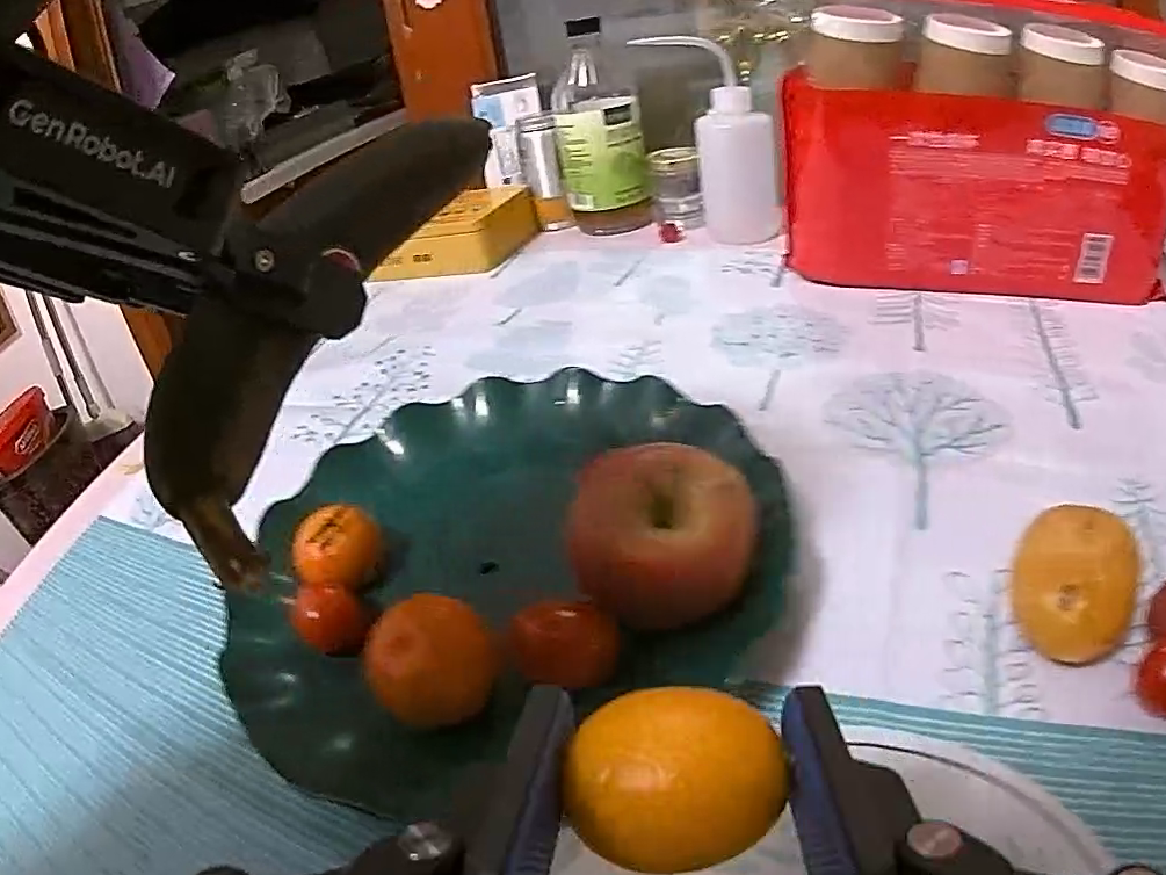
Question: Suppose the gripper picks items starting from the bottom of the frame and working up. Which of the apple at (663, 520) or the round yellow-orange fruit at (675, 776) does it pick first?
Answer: The round yellow-orange fruit.

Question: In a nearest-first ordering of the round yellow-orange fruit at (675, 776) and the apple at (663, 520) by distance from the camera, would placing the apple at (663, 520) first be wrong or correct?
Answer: Wrong.

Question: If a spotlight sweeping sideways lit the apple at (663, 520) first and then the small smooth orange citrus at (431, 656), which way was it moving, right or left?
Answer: Left.

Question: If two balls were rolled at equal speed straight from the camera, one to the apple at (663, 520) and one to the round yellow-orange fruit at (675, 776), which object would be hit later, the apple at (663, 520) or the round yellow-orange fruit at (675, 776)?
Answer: The apple.

